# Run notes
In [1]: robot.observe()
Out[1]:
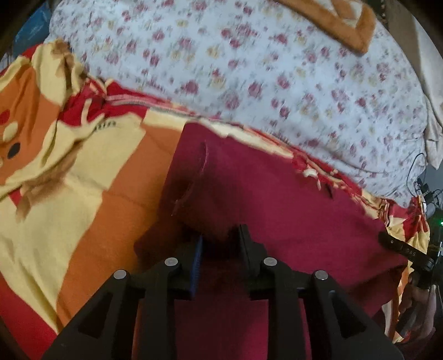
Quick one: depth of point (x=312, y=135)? 30.1cm
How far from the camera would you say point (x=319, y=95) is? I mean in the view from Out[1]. 27.4cm
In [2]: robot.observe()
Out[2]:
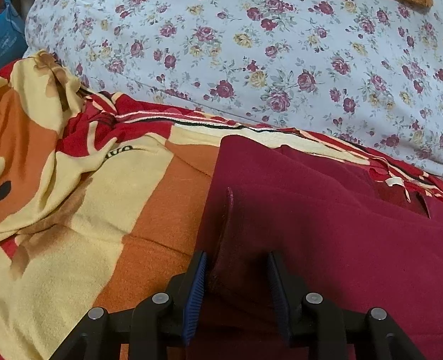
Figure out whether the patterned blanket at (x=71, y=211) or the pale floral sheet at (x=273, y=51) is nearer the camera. the patterned blanket
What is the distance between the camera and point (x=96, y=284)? 11.9cm
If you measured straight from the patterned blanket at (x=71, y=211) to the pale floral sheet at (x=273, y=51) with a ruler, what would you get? 30.3cm
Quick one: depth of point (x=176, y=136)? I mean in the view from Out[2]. 27.1cm
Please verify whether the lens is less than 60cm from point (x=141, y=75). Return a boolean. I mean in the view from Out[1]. true
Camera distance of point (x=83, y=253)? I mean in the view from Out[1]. 9.5cm
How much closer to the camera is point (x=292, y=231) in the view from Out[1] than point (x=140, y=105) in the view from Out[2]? 16.4cm
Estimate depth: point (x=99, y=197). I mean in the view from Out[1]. 12.9cm
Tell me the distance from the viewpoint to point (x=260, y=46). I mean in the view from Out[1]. 23.9cm
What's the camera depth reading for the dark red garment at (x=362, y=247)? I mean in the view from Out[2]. 13.0cm
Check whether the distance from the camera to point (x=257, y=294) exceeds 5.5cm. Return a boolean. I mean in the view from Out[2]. true
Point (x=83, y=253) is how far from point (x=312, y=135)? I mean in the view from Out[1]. 39.4cm
